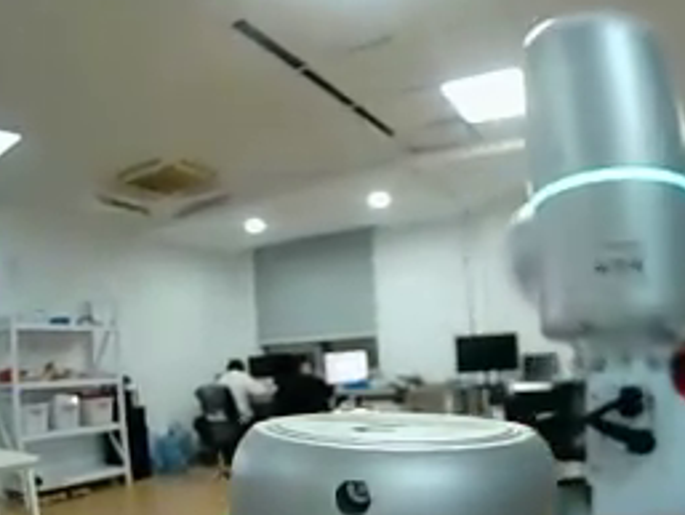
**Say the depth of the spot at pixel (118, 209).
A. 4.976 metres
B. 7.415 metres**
A

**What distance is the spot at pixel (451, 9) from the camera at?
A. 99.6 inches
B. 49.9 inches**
A

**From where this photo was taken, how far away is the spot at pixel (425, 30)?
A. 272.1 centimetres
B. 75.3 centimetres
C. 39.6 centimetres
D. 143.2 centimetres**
A

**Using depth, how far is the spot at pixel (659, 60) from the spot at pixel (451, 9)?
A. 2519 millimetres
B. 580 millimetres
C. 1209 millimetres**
A

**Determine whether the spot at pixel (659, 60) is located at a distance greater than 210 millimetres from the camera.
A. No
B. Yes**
B

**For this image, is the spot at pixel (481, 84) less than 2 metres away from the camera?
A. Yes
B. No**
B

